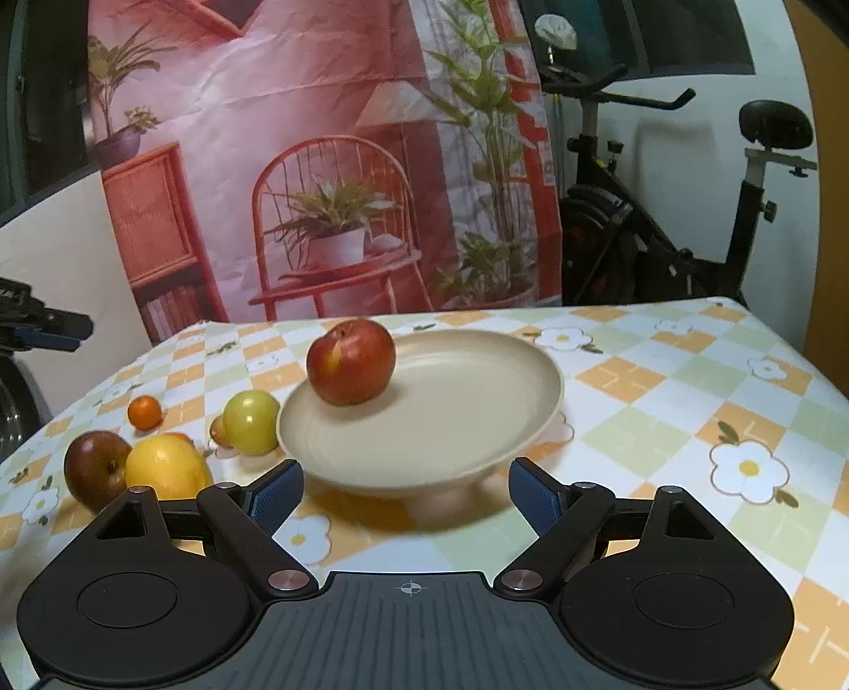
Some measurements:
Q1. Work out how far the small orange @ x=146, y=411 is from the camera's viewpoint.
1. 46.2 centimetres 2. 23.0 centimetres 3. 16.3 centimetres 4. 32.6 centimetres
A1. 4.

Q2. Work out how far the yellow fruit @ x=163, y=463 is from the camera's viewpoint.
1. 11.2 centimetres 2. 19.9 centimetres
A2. 2.

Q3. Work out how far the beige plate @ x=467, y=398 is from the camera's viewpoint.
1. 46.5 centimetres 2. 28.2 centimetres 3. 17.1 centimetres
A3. 2.

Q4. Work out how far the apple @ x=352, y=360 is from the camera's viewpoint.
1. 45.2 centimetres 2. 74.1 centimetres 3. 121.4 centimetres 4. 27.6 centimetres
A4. 4.

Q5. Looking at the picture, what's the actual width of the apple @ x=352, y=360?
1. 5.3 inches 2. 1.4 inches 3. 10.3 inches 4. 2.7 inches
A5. 4.

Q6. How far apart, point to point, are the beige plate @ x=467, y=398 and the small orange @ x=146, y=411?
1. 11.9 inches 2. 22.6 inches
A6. 1.

